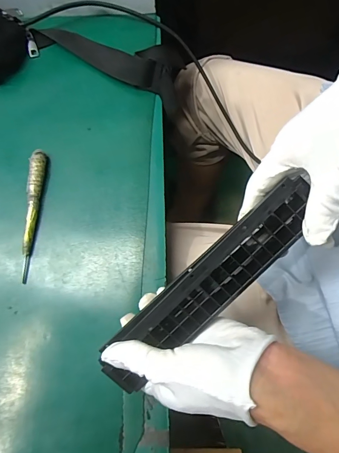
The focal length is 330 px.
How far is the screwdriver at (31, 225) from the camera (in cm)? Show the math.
Opposite edges: (39, 150), (25, 283)
Real size across the line of sight: about 15.5 cm
Size in the image = sqrt((39 - 25)^2 + (283 - 150)^2) = 134 px
Depth = focal length * real size / size in the image = 330 * 15.5 / 134 = 38.2 cm
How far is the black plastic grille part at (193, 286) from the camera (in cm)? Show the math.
Opposite edges: (108, 377), (309, 187)
Real size across the line of sight: about 22.0 cm
Size in the image = sqrt((309 - 108)^2 + (377 - 187)^2) = 277 px
Depth = focal length * real size / size in the image = 330 * 22.0 / 277 = 26.2 cm
